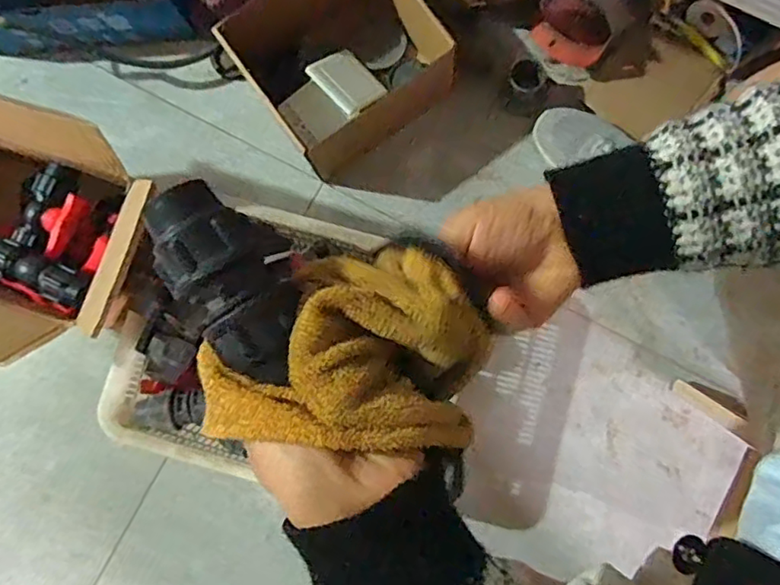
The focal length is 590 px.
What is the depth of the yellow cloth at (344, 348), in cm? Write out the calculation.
Edge pixels: (199, 348), (489, 348)
Actual size ~ 14.1 cm
Size in the image = 489 - 199 = 290 px
Depth = focal length * actual size / size in the image = 590 * 14.1 / 290 = 28.7 cm
